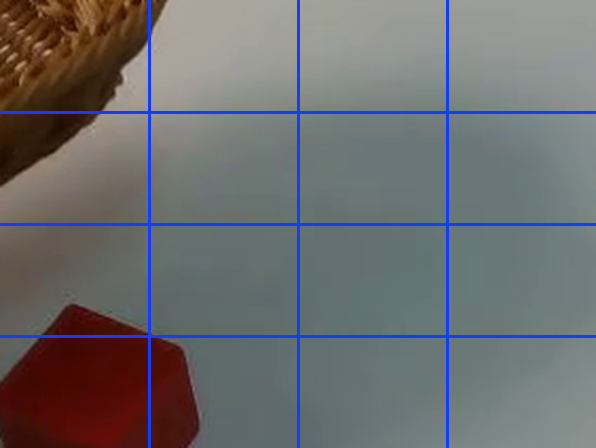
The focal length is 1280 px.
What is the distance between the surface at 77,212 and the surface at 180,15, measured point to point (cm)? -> 14.7 centimeters
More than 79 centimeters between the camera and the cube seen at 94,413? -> no
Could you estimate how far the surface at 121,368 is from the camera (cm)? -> 44.8 centimeters
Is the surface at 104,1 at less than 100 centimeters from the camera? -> yes
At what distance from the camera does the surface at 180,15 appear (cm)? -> 68.1 centimeters
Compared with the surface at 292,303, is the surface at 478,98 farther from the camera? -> yes
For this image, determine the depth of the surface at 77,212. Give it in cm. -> 58.2 centimeters
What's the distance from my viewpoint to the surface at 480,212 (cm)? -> 56.6 centimeters
